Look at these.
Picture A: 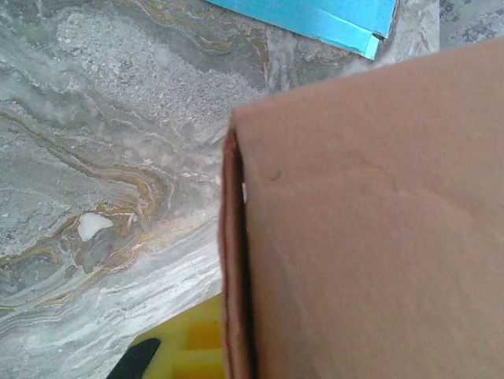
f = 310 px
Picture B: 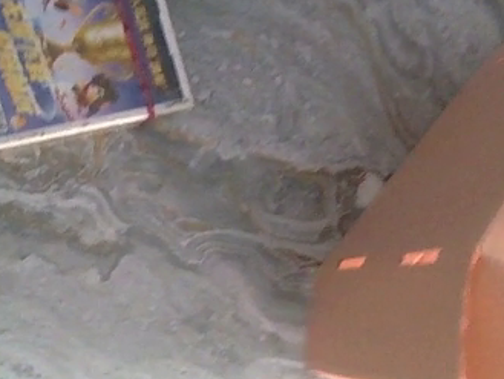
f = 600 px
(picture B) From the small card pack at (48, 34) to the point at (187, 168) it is 7.5 centimetres.
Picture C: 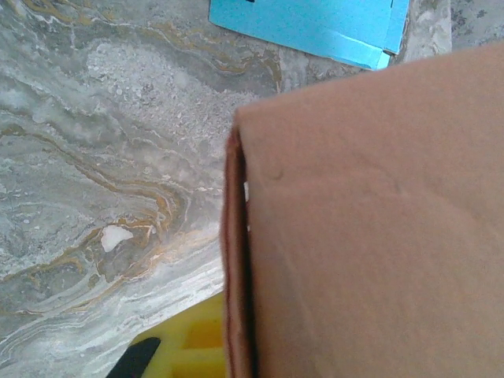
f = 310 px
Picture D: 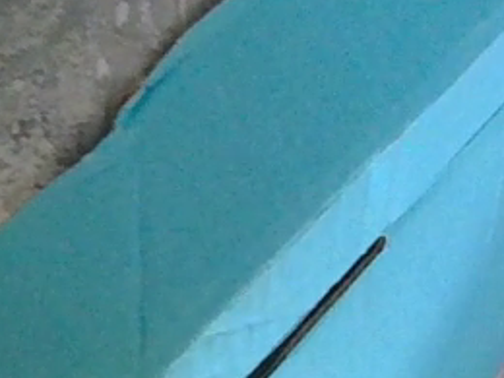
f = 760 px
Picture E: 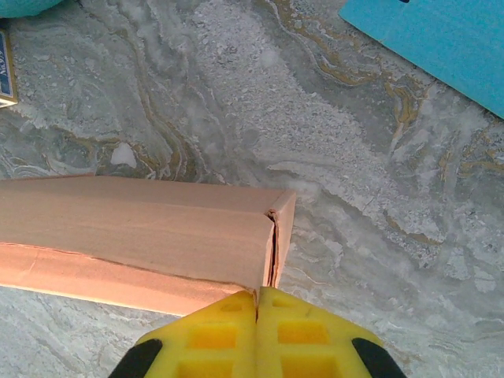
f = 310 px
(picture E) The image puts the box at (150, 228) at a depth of 11.1 centimetres.
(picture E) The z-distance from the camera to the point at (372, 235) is 19.9 centimetres.
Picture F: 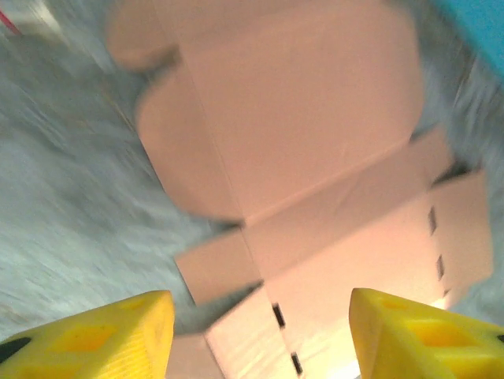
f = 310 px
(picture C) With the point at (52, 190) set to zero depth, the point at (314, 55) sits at 12.2 centimetres.
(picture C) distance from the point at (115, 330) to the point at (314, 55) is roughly 30.9 centimetres
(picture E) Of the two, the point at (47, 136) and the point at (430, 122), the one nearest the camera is the point at (430, 122).
